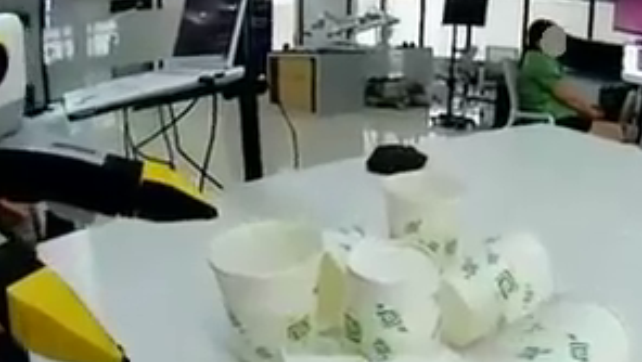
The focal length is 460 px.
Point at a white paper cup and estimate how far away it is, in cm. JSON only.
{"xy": [395, 280], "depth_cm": 24.8}
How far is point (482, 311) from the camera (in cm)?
29.9
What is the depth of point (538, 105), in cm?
248.1
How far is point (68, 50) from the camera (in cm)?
447.5
